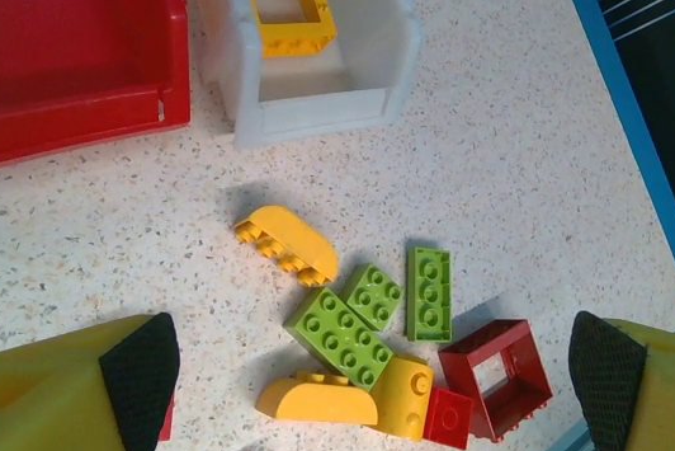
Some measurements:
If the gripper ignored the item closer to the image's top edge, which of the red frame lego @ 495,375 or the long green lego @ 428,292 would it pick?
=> The red frame lego
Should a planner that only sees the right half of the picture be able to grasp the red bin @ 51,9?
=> No
